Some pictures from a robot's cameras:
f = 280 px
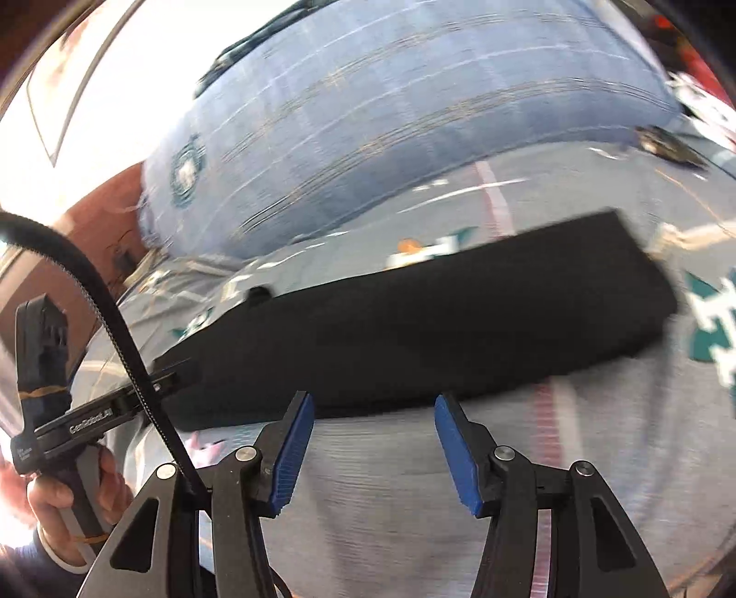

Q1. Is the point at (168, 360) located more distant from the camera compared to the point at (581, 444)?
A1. Yes.

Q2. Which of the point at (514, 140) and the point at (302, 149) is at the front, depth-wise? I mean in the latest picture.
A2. The point at (514, 140).

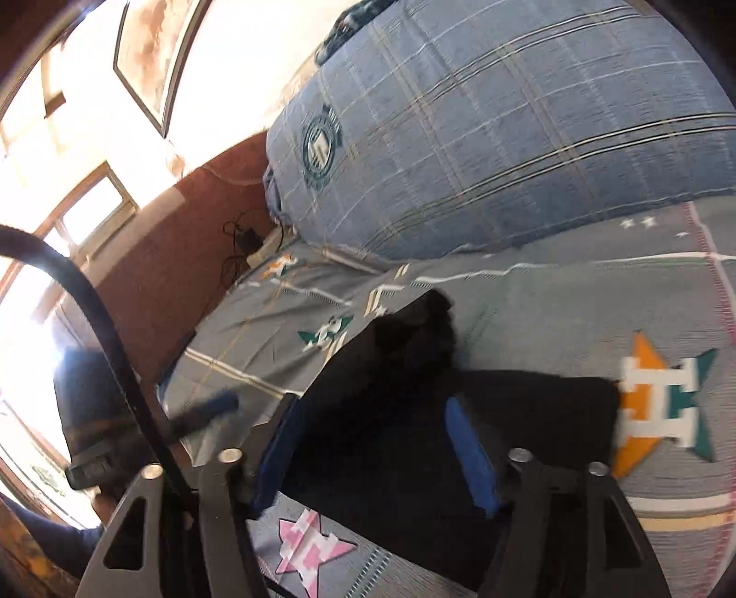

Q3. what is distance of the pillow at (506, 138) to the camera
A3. 26.5 cm.

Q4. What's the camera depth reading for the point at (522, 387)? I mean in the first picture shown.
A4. 12.8 cm.

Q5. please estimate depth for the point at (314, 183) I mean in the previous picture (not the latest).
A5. 43.2 cm.

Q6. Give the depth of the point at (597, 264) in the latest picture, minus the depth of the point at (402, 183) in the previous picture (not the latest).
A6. -20.8 cm.

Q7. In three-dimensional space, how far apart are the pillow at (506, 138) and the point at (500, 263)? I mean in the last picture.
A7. 16.4 cm.

